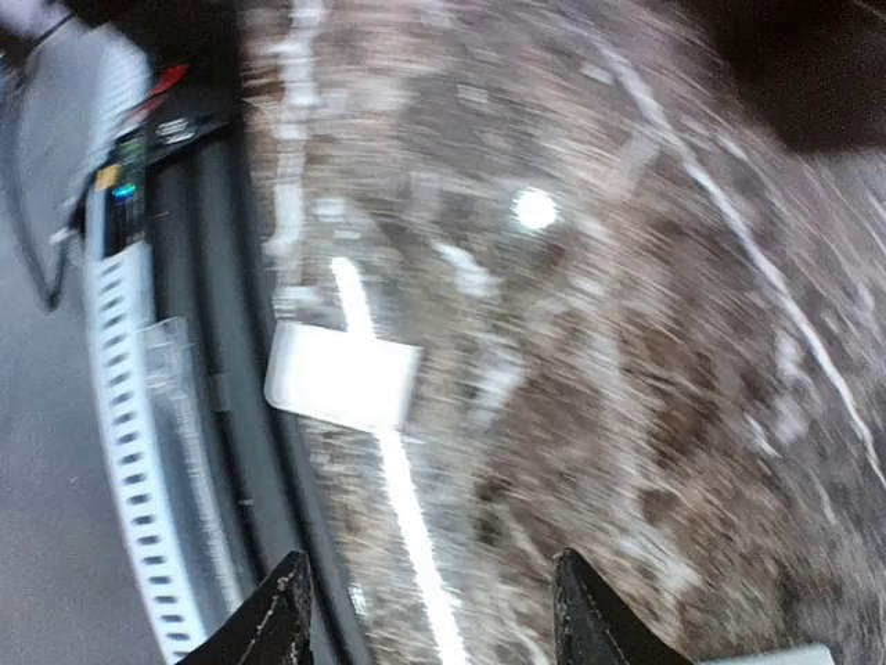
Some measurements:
Q1. Which lateral side of the white cover plate at (342, 377), as seen in the photo, are the fingertips on?
A1. right

Q2. With the gripper held still, toward which side of the image should the white perforated strip at (132, 416) be moved to come in line with it?
A2. right

Q3. If the gripper moves 7.2 cm forward, will its fingertips undershoot the white perforated strip at (132, 416)?
A3. Yes.

